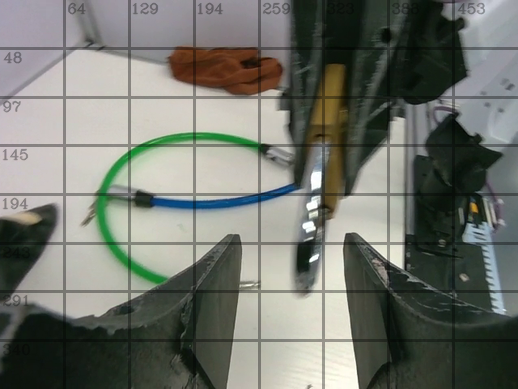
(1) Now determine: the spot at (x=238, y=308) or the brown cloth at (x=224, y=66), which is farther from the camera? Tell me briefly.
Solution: It would be the brown cloth at (x=224, y=66).
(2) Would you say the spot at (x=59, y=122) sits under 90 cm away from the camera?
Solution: Yes.
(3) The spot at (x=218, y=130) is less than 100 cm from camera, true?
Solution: Yes.
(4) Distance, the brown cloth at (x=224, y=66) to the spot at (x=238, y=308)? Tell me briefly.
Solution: About 47.3 cm apart.
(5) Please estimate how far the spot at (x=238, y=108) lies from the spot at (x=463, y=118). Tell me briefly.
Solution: Just about 39.5 cm.
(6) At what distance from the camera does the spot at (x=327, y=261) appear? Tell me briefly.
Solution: The depth is 46.2 cm.
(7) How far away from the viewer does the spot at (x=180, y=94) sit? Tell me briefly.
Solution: It's about 69.2 cm away.
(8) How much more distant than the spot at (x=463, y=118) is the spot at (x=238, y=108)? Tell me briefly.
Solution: Around 25.4 cm deeper.
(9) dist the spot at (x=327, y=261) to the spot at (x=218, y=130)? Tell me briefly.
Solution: Somewhere around 30.8 cm.
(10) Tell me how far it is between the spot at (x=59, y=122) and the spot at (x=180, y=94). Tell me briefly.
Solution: 20.8 cm or so.
